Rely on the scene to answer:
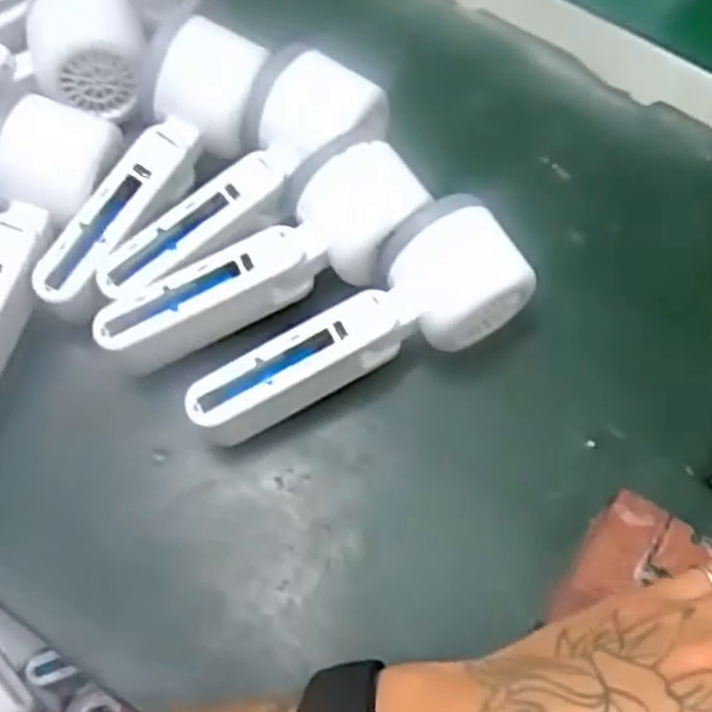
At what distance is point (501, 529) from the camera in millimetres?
369

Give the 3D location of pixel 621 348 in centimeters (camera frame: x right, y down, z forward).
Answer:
(13.3, -0.3, 40.4)

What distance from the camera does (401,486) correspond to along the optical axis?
1.234 feet

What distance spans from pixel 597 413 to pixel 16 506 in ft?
0.906

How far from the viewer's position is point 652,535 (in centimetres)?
32.7

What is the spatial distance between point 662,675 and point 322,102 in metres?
0.295

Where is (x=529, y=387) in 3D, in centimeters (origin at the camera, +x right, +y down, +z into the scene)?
(8.4, 1.5, 39.2)

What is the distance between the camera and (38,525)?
0.374 m

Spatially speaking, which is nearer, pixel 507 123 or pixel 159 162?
pixel 159 162

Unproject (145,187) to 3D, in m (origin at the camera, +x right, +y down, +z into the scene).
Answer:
(-0.099, -0.079, 0.391)

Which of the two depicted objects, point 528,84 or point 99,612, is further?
point 528,84

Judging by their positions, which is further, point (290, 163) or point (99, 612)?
point (290, 163)

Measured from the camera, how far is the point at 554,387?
0.394 meters

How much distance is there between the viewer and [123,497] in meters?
0.380

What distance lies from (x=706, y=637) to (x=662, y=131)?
0.920 ft

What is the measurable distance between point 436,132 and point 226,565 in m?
0.243

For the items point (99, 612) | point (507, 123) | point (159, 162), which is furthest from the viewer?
point (507, 123)

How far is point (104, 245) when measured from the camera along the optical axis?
383 millimetres

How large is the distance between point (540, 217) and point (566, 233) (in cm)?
1.6

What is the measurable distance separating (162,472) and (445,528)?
0.444 ft

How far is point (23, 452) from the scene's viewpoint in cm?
38.9

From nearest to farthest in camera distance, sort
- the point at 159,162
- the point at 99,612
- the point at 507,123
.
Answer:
the point at 99,612 < the point at 159,162 < the point at 507,123

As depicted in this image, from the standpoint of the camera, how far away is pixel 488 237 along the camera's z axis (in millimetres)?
375
